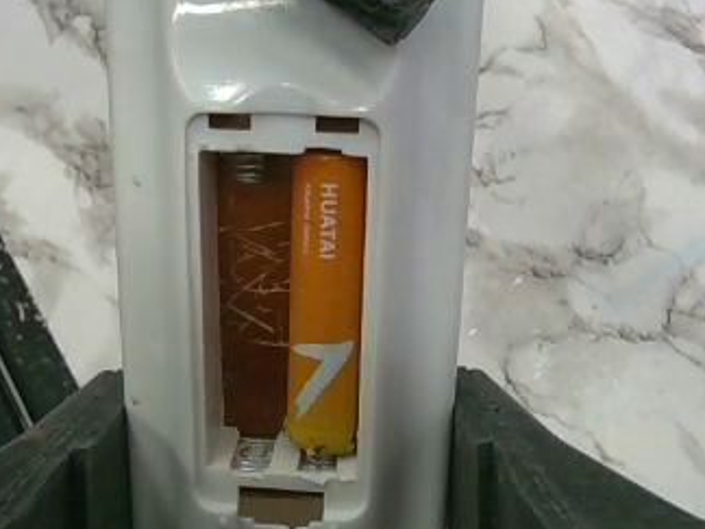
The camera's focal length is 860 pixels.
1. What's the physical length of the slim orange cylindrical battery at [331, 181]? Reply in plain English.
The real-world length of the slim orange cylindrical battery at [331, 181] comes to approximately 0.043 m.
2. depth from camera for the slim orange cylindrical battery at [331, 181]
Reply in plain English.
Relative to the camera, the slim orange cylindrical battery at [331, 181] sits at a depth of 0.111 m.
